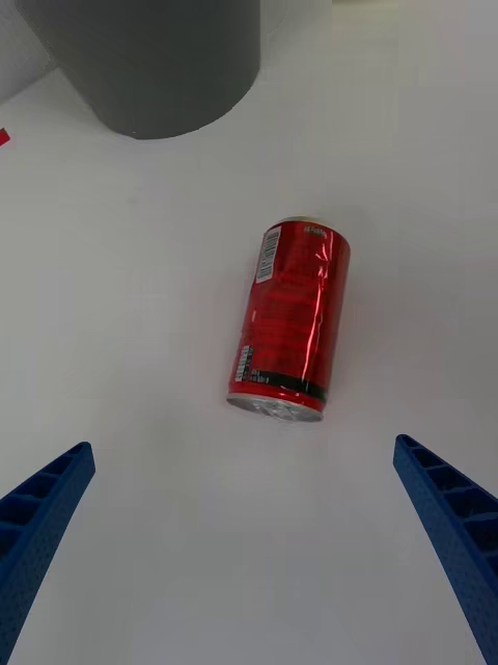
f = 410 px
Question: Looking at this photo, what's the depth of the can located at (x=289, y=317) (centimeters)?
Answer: 20.5 cm.

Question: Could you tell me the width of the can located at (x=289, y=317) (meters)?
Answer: 0.050 m.

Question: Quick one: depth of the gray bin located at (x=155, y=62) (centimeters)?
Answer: 26.8 cm.

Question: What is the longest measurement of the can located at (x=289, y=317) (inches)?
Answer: 4.3 in.

